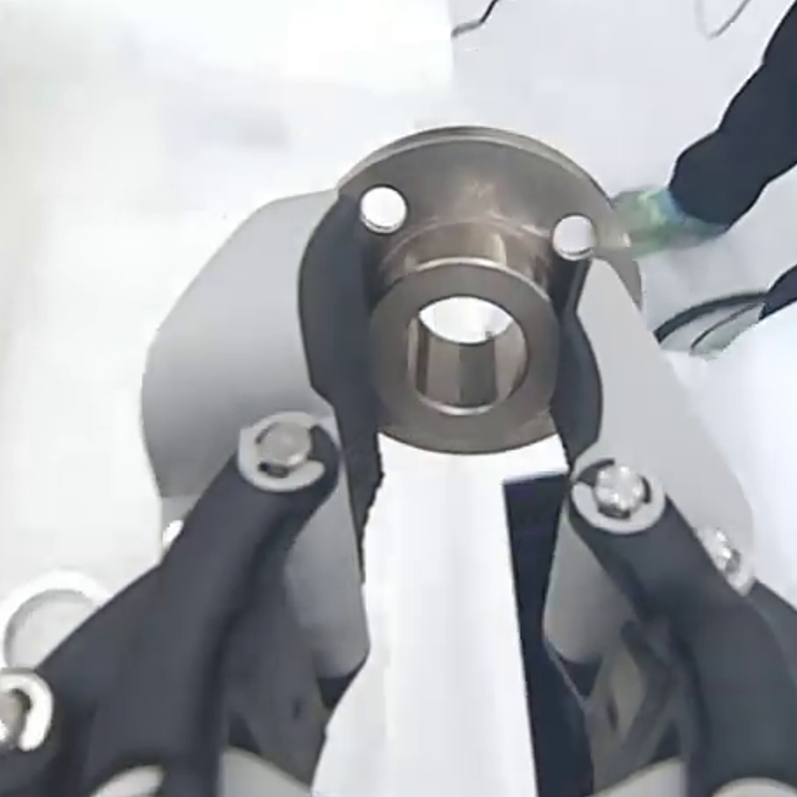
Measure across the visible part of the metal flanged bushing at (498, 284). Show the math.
Actual size ≈ 5.1 cm
Edge pixels: (473, 128), (525, 446)
Size in pixels = √((525 − 473)² + (446 − 128)²) = 322 px
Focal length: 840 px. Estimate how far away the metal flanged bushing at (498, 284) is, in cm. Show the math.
Depth = focal length × actual size ÷ size in pixels = 840 × 5.1 ÷ 322 = 13.3 cm
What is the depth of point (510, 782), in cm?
33.4
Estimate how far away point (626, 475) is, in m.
0.089
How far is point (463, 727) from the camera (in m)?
0.340
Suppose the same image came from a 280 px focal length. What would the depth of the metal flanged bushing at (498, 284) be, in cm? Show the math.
Depth = focal length × actual size ÷ size in pixels = 280 × 5.1 ÷ 322 = 4.4 cm
